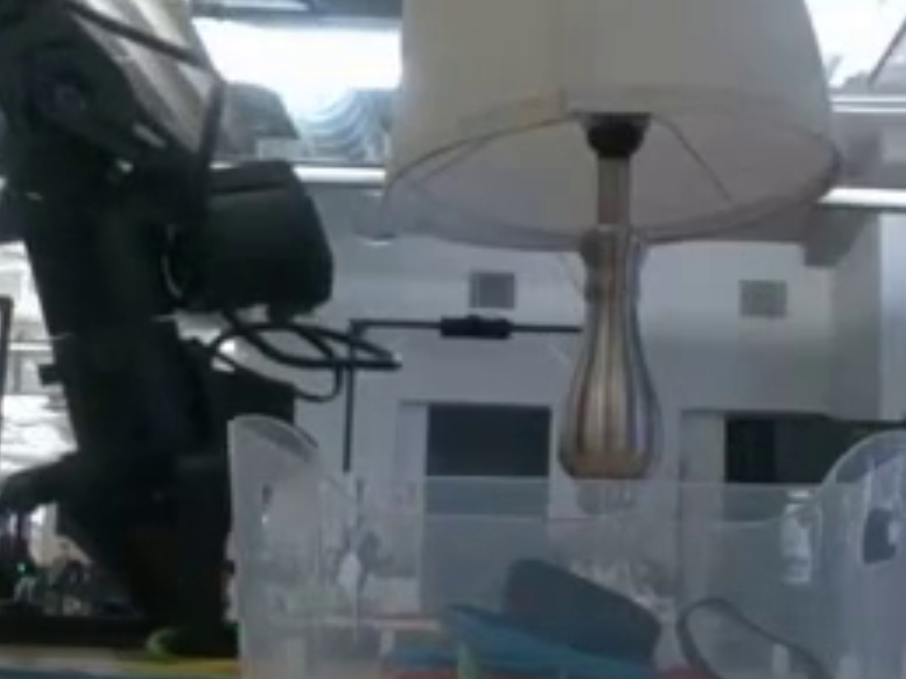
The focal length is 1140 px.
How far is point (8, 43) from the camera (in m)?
0.48
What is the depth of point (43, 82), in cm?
48.7
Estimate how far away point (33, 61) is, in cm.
49.0
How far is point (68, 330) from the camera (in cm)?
51.0
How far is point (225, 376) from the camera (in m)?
0.56
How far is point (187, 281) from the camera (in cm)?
54.5
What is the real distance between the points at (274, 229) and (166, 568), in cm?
16.9
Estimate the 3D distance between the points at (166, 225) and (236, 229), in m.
0.04
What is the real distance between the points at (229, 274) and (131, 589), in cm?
15.8
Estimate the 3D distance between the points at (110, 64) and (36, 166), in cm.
5.6
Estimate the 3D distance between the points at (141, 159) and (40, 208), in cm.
4.8
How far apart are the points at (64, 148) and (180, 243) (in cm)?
6.3
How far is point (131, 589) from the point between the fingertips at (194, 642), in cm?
4.0
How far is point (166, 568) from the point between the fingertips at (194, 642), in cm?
5.6
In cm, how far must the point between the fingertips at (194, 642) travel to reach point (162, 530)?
8.2
